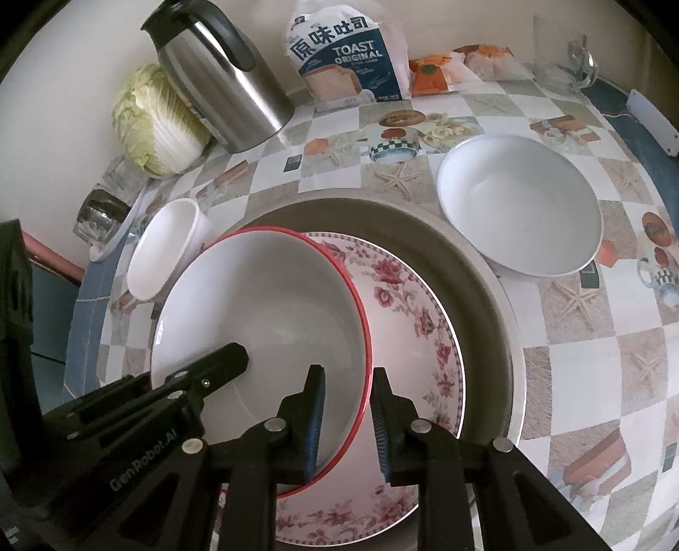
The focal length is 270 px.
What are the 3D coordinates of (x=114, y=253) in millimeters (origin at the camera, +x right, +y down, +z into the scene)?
(-459, -60, 414)

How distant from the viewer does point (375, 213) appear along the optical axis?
15.5cm

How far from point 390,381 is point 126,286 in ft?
1.384

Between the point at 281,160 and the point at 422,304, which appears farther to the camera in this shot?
the point at 281,160

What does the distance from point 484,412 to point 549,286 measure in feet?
0.382

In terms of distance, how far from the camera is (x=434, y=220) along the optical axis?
0.447 ft

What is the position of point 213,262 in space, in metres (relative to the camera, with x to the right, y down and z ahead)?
(-0.063, -0.008, 0.127)

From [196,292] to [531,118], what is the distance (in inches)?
14.27

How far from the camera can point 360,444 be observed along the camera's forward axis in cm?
12.9

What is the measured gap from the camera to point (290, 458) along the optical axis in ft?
0.203

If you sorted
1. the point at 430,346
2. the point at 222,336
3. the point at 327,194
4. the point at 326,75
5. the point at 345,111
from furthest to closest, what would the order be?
1. the point at 345,111
2. the point at 326,75
3. the point at 327,194
4. the point at 222,336
5. the point at 430,346

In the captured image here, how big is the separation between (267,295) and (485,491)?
0.443 ft

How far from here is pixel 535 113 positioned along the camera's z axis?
0.217 meters

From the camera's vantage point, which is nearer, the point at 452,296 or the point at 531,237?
the point at 452,296

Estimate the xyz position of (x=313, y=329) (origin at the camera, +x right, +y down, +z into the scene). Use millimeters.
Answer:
(-14, 29, 145)

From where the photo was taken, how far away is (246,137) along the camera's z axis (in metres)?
0.338

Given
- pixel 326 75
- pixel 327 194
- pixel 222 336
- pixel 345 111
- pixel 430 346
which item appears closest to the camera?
pixel 430 346

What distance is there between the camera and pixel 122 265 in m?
0.371

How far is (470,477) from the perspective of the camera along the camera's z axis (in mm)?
55

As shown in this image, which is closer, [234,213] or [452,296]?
[452,296]

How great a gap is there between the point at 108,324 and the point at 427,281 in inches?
18.65

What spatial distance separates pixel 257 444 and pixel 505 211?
194 millimetres

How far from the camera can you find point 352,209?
162 mm
